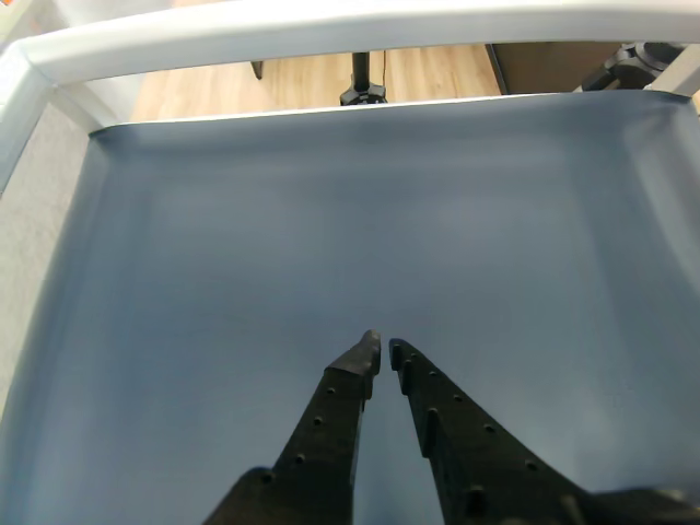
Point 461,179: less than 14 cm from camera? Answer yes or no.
no
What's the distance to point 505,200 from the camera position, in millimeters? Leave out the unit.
170
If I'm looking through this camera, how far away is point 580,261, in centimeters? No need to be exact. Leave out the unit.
16
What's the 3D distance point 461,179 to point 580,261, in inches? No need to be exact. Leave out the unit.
3
